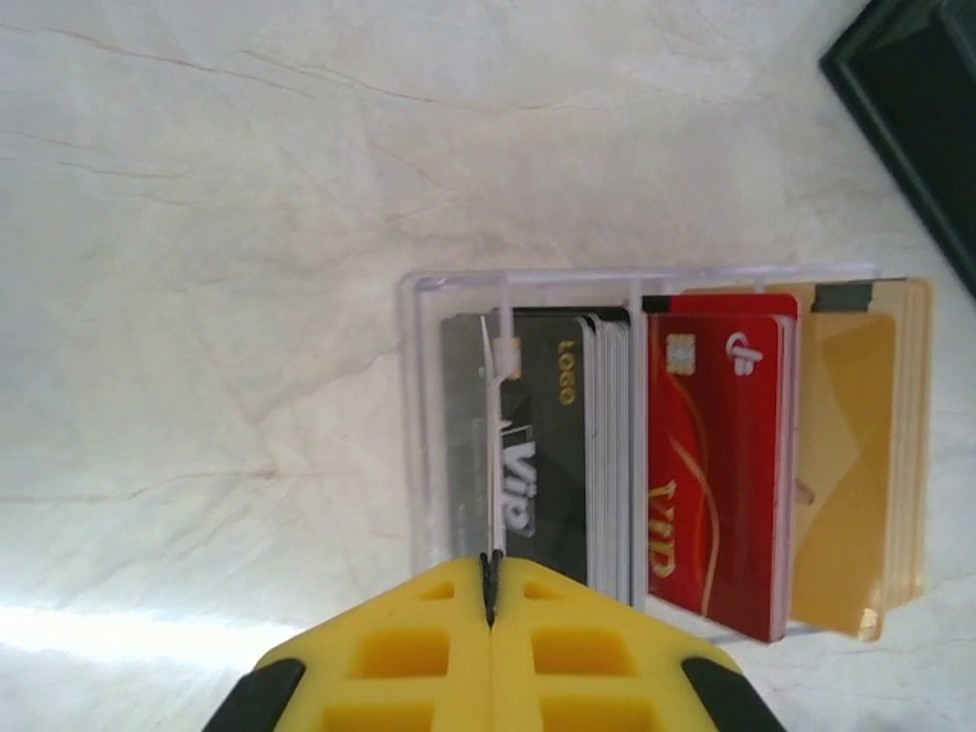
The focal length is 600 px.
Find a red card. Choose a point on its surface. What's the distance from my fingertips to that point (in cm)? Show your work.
Where the fingertips would meet: pixel (490, 594), depth ≈ 9.3 cm
Red card: pixel (717, 418), depth ≈ 15.6 cm
Forward = object depth − fingertip depth = 15.6 − 9.3 = 6.3 cm
Right of the fingertips ≈ 6.0 cm
Down from the fingertips ≈ -2.2 cm
Distance = √(forward² + right² + down²) = √(6.3² + 6.0² + (-2.2)²) = 9.0 cm
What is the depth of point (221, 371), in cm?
16.9
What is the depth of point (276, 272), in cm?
17.1
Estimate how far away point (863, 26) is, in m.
0.218
